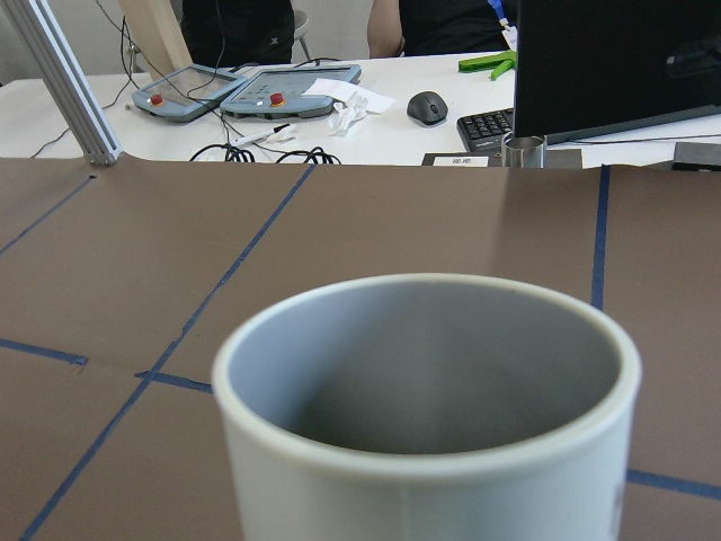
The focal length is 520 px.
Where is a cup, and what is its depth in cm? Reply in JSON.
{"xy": [399, 406], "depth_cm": 14.3}
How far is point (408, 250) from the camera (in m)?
0.594
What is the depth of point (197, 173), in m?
0.839
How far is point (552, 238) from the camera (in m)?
0.565
